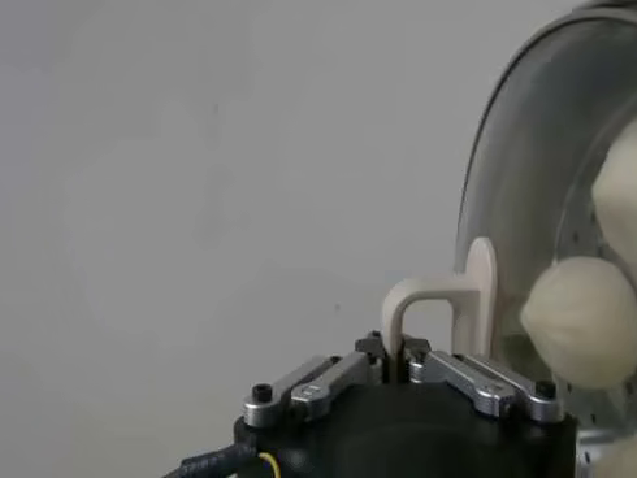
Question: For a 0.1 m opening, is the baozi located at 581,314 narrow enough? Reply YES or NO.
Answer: YES

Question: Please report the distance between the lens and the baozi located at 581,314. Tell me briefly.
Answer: The baozi located at 581,314 sits 0.232 m from the camera.

